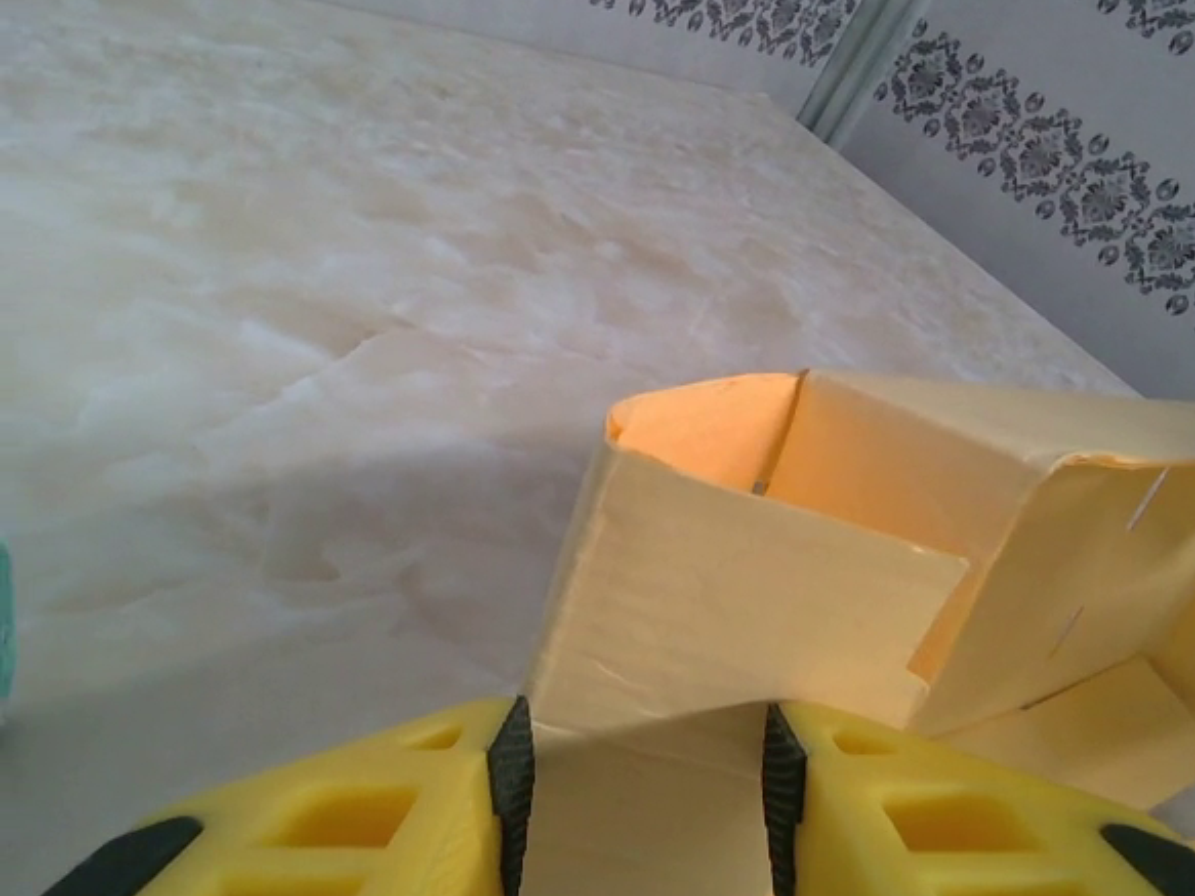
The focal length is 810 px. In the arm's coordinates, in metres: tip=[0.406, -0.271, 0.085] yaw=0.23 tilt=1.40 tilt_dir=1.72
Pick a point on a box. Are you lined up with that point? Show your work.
Box: at (759, 583)
Spot straight below the gripper: (649, 739)
Gap right in the picture ≈ 0.001 m
Gap up in the picture ≈ 0.003 m
Picture right, in the arm's axes = (cos(yaw), sin(yaw)) = (cos(0.23), sin(0.23)) = (0.974, 0.228)
Picture up, in the arm's axes = (-sin(yaw), cos(yaw)) = (-0.228, 0.974)
Move = gap right * picture right + gap up * picture up = 0.001 * (0.974, 0.228) + 0.003 * (-0.228, 0.974) = (0.000, 0.003) m
Goal = tip + move = (0.406, -0.271) + (0.000, 0.003) = (0.406, -0.268) m
Distance to move = sqrt(0.000^2 + 0.003^2) = 0.003 m
Lined up (within 0.02 m)? 0.003 < 0.02, so yes
